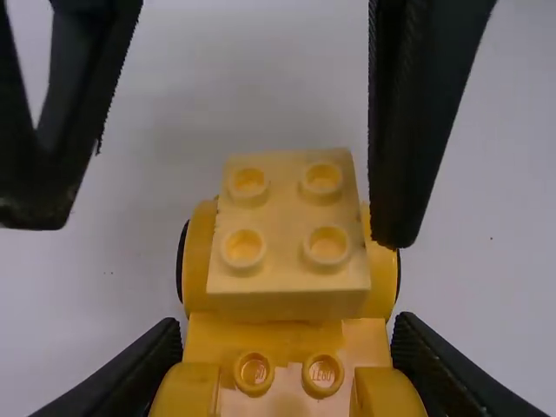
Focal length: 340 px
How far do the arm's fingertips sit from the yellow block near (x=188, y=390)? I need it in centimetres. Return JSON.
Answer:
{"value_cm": 3.1}
